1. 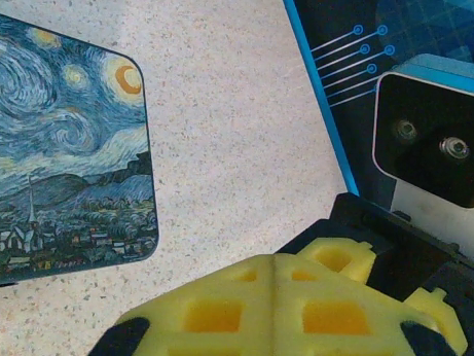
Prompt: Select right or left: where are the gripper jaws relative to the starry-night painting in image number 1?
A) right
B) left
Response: A

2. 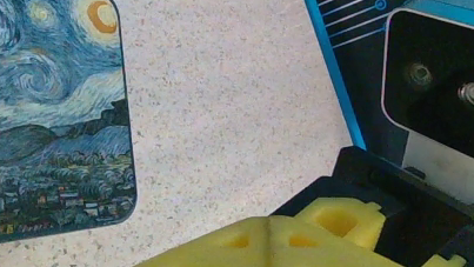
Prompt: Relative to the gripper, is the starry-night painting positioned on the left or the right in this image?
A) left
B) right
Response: A

